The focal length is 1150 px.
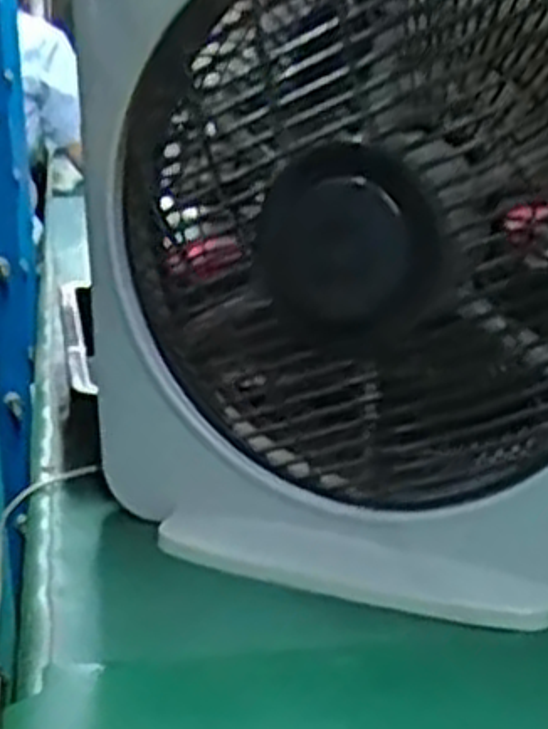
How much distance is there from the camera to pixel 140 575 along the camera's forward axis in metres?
0.688

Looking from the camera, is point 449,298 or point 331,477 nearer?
point 449,298

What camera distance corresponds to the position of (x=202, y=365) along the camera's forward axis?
28.60 inches

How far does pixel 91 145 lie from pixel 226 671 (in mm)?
338

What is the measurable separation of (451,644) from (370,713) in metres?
0.085

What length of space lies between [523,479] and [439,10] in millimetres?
267

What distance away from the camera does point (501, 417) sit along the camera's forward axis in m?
0.665

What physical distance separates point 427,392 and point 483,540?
97 mm

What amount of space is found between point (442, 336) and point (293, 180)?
0.125m

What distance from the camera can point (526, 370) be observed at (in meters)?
0.643

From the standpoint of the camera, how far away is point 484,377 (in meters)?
0.660

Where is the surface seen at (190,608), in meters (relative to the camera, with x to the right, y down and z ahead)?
(-0.049, 0.142, 0.662)

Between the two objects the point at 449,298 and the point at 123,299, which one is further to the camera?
the point at 123,299

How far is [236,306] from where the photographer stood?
0.699 meters

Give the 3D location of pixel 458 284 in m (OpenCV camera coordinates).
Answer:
(0.098, -0.041, 0.625)

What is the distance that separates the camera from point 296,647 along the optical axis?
627 millimetres

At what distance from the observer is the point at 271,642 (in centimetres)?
63.1

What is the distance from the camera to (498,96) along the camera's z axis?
2.265ft

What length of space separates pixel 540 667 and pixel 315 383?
20.7cm

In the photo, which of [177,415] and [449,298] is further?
[177,415]

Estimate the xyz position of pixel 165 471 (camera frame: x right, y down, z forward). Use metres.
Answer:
(-0.069, 0.068, 0.733)
